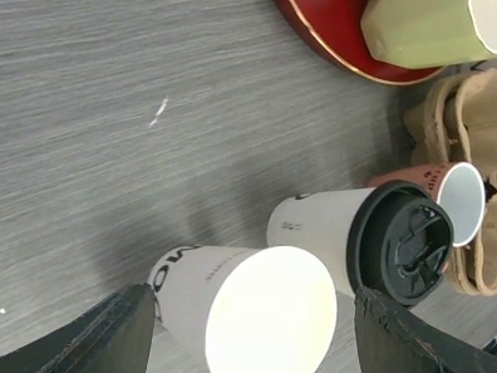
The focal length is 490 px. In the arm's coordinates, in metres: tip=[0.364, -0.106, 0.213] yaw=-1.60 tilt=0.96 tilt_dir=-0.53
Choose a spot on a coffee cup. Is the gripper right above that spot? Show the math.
Coffee cup: at (250, 312)
Spot straight below the gripper: (75, 243)
Offset right in the image: about 0.062 m
Offset up in the image: about -0.031 m
Image right, in the arm's axes = (cos(yaw), sin(yaw)) = (cos(-1.60), sin(-1.60)) = (-0.029, -1.000)
Image up, in the arm's axes = (-sin(yaw), cos(yaw)) = (1.000, -0.029)
Move = offset right * image right + offset up * image up = 0.062 * (-0.029, -1.000) + (-0.031) * (1.000, -0.029) = (-0.033, -0.061) m
New position = tip + move = (0.364, -0.106) + (-0.033, -0.061) = (0.331, -0.167) m
Distance to move = sqrt((-0.033)^2 + (-0.061)^2) = 0.069 m
Lined up (within 0.02 m)? 0.069 >= 0.02, so no
